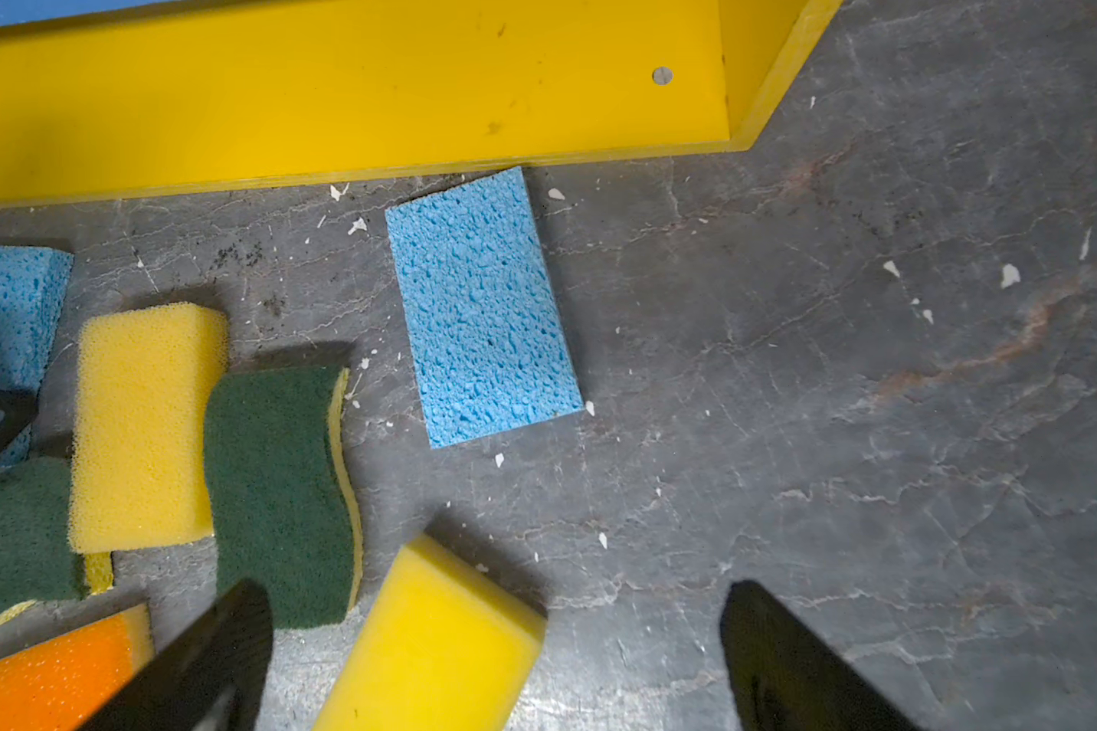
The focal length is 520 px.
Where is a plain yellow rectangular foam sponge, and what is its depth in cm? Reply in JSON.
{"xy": [446, 650], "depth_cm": 21.6}
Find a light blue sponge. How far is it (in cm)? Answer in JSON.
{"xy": [492, 360], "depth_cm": 25.0}
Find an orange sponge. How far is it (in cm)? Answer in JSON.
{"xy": [1, 715], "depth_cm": 25.2}
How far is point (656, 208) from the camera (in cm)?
26.4
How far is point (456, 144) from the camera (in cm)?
27.8
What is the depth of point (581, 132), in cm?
26.6
